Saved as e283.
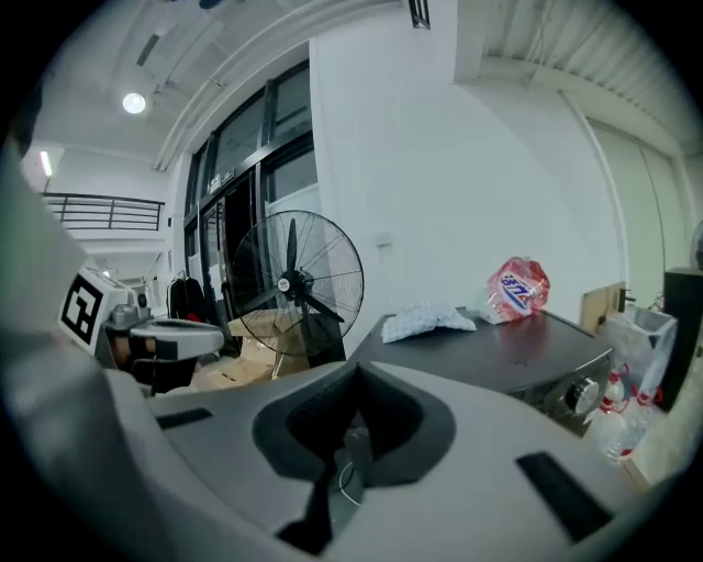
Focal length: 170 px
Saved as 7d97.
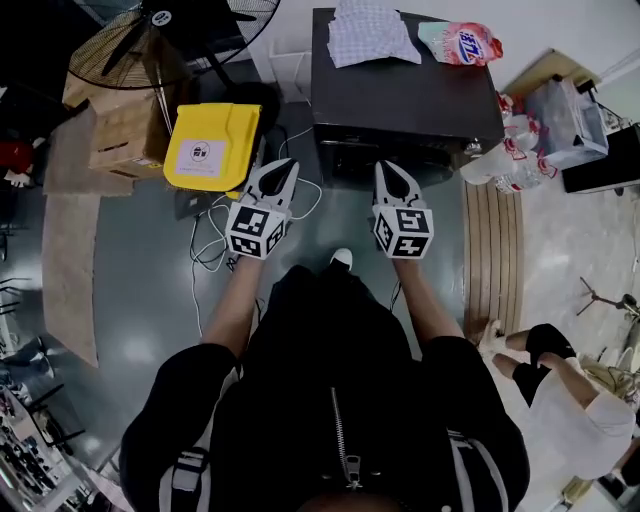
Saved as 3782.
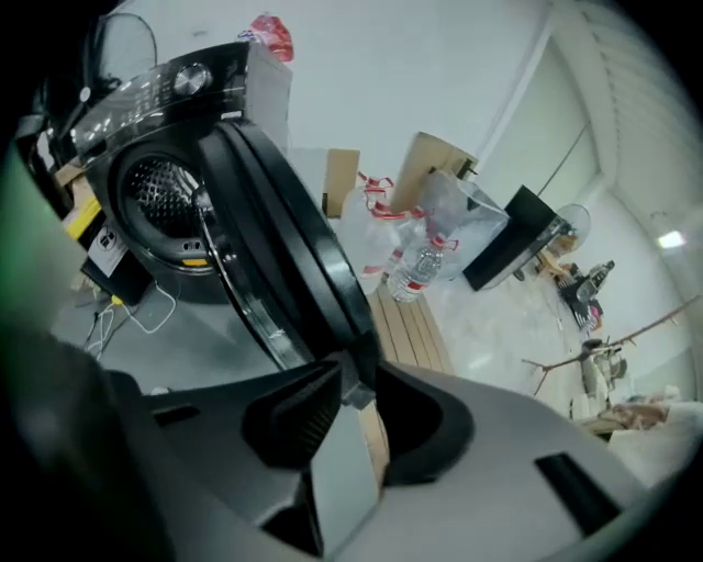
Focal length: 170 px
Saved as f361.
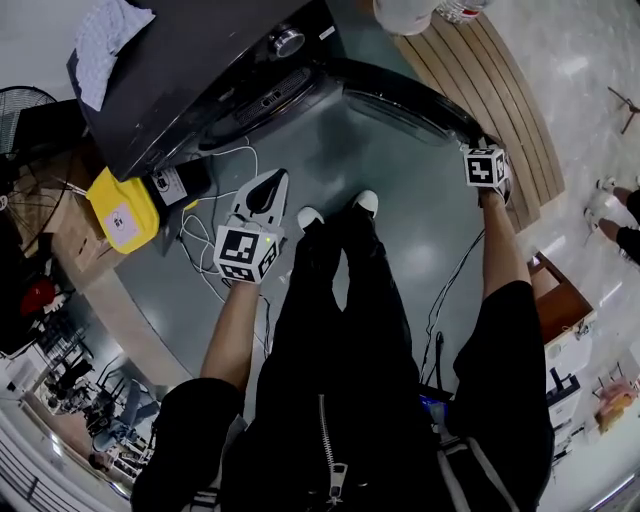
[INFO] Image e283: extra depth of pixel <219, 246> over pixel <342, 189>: 92.8 cm
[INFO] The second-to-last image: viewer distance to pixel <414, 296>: 104.1 cm
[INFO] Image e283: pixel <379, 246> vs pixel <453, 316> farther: pixel <379, 246>
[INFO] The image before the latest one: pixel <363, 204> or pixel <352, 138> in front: pixel <363, 204>
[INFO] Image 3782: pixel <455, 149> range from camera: 94.1 cm
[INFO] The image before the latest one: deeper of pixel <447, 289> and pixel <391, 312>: pixel <447, 289>
